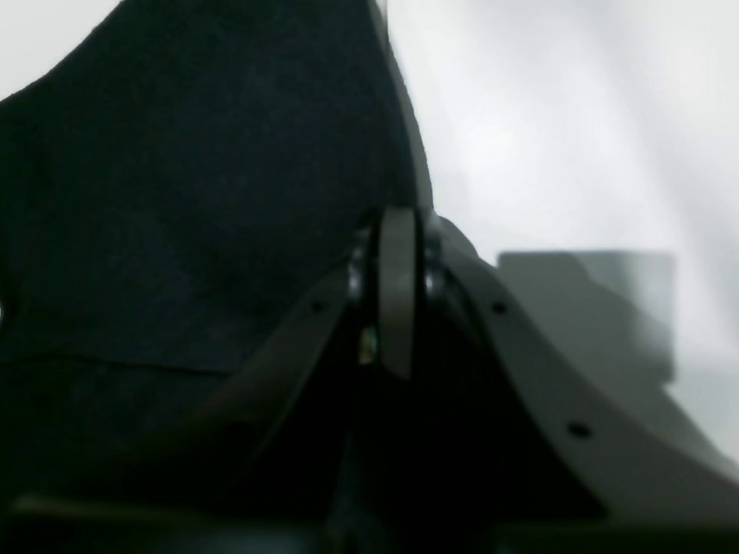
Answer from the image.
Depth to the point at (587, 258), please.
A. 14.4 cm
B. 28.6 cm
A

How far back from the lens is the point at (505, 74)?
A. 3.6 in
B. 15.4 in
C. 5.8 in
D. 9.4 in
C

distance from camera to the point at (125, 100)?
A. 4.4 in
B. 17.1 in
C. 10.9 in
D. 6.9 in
D

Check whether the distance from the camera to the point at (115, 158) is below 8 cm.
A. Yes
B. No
B

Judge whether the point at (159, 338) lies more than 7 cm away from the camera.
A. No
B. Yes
B

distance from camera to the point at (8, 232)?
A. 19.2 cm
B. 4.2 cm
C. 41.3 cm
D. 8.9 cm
A

